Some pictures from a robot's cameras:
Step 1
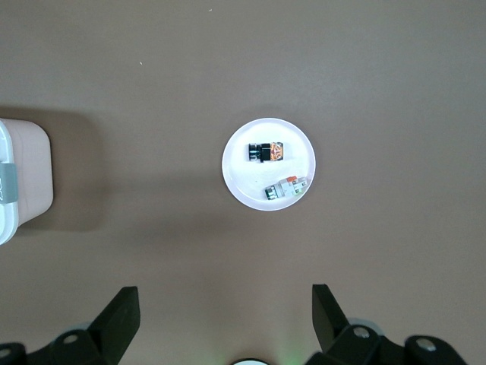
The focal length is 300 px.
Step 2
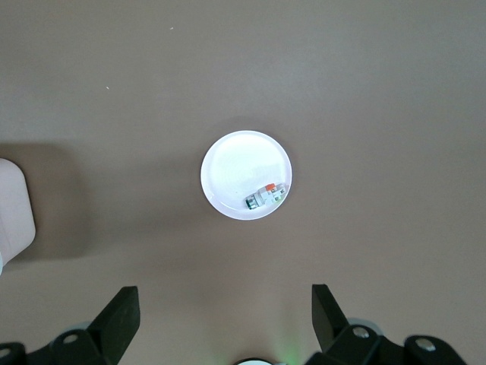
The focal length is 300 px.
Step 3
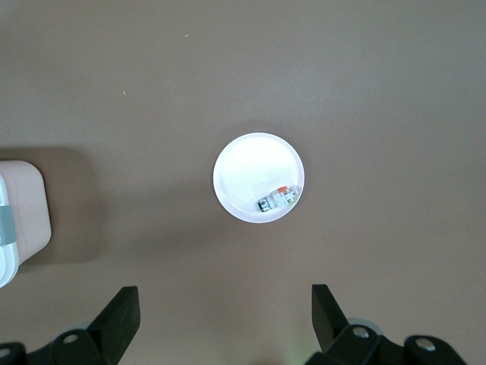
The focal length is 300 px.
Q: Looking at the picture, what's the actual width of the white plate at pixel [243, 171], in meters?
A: Approximately 0.185 m.
